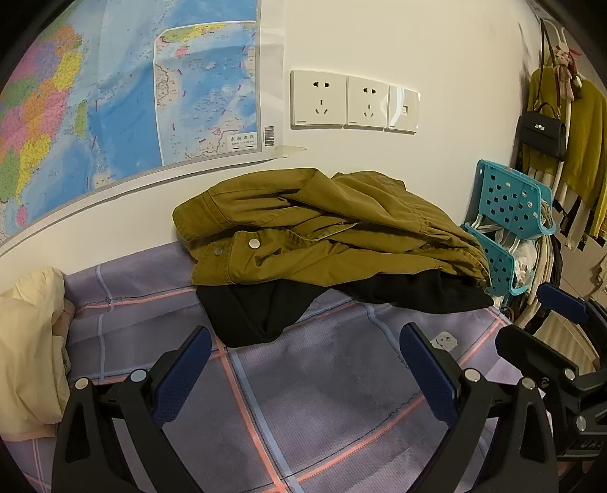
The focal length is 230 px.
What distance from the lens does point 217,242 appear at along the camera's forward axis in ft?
0.926

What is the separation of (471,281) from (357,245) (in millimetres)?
194

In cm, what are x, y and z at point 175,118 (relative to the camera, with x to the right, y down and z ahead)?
(-17.8, -19.0, 23.7)

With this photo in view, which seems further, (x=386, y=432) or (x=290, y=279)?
(x=290, y=279)

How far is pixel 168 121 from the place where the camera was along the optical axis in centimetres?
23.5

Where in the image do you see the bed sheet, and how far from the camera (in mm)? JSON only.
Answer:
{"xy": [323, 398], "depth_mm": 189}

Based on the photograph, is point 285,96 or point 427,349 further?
point 285,96

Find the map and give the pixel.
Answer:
(114,95)

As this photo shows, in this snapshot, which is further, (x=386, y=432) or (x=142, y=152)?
(x=142, y=152)

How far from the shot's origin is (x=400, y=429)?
0.507ft

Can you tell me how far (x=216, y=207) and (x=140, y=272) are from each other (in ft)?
0.577

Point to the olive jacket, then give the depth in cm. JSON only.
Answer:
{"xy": [323, 231], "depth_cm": 28.2}

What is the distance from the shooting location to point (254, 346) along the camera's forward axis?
0.772 ft

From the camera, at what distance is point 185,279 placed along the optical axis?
316 millimetres

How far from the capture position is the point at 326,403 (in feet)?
0.608

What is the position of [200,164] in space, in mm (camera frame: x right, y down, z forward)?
(-152, -134, 289)

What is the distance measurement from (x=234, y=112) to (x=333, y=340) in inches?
12.73

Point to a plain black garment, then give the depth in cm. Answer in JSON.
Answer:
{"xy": [266, 315], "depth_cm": 24.9}

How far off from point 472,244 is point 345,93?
309 millimetres

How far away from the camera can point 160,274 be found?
0.991 feet

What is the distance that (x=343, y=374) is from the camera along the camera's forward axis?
210 millimetres
